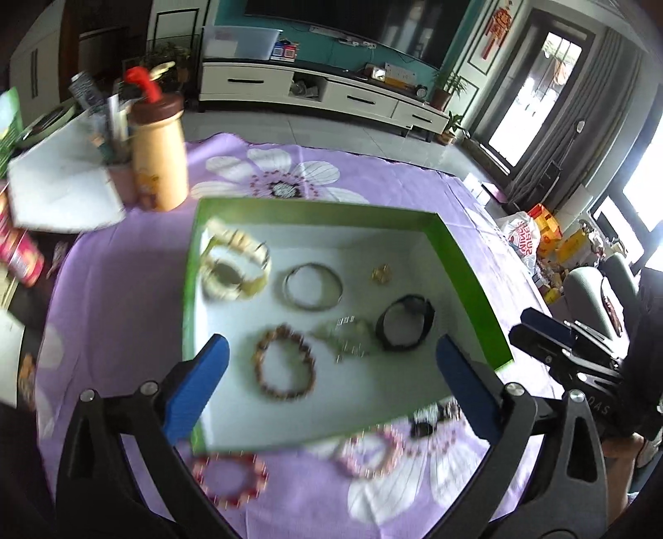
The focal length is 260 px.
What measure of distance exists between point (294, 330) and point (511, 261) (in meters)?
0.473

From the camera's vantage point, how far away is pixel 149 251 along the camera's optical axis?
0.756 ft

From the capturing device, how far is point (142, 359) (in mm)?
167

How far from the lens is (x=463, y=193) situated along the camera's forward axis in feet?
1.827

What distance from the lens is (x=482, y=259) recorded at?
40.6 cm

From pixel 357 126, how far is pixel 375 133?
0.147 meters

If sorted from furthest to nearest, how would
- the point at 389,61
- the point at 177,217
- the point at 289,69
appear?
the point at 389,61 → the point at 289,69 → the point at 177,217

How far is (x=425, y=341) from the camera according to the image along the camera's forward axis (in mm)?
264

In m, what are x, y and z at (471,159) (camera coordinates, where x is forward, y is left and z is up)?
(2.360, -1.559, 1.155)

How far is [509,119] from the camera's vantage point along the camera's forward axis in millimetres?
2001

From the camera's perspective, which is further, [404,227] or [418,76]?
[418,76]

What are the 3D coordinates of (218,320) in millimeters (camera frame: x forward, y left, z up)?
(213, 103, -53)

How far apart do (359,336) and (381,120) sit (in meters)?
1.967

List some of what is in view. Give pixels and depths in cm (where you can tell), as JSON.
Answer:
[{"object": "black band", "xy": [405, 322]}, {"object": "cream watch", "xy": [233, 265], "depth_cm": 23.2}, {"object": "silver bangle", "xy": [312, 286]}, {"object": "silver chain", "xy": [346, 336]}, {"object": "gold brooch", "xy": [382, 275], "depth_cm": 29.9}, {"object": "yellow bottle", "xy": [159, 158], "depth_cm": 21.7}]

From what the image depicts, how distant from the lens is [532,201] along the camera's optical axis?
160.0cm

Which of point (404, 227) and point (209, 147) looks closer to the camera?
point (404, 227)

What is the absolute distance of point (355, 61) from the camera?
154.4 cm

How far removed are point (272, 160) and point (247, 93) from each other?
1394mm
